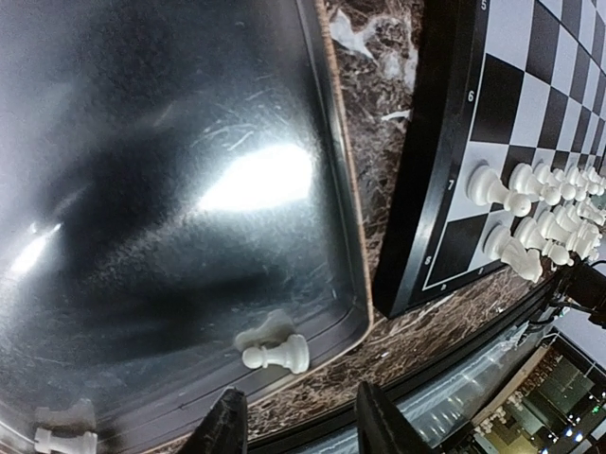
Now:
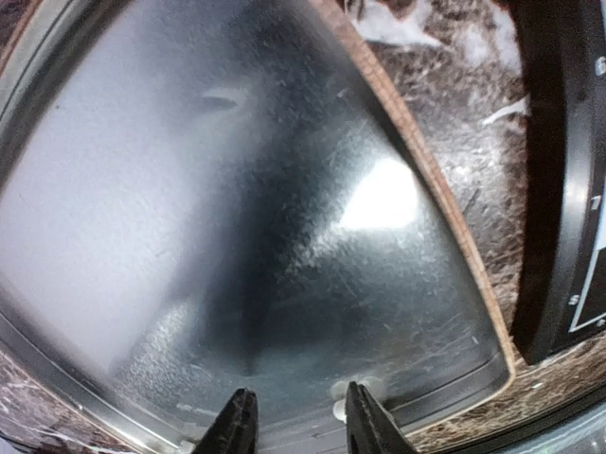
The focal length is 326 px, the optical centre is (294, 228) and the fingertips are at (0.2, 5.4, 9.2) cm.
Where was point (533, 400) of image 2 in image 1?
[380, 370]
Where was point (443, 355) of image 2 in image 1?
[308, 306]
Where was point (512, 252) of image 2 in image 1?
[381, 222]
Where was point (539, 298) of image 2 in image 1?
[400, 260]
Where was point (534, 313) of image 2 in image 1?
[395, 272]
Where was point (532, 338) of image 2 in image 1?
[395, 291]
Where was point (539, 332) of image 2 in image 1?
[400, 286]
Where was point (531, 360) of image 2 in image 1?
[391, 313]
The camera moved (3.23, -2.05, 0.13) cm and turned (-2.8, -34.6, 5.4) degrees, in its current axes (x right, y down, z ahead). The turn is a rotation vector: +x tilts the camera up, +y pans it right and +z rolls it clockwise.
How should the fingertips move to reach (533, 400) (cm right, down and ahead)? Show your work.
Same point in image 1: (380, 370)
Lens distortion: too large to triangulate
Depth by eye ≈ 12.5 cm
Right of the camera ≈ 12.9 cm
Down from the camera ≈ 9.3 cm
Offset = (right, down, depth) − fingertips = (12.9, 9.3, 12.5) − (0.2, 5.4, 9.2) = (12.7, 3.9, 3.3) cm
Is that point where the fingertips would close? no
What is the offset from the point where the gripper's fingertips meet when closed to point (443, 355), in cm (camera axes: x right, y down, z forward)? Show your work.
Same point in image 1: (308, 306)
Lens distortion: too large to triangulate
Depth by eye ≈ 9.8 cm
Right of the camera ≈ 5.1 cm
Down from the camera ≈ 4.4 cm
Offset = (right, down, depth) − fingertips = (5.1, 4.4, 9.8) − (0.2, 5.4, 9.2) = (4.9, -1.0, 0.6) cm
Is that point where the fingertips would close? maybe
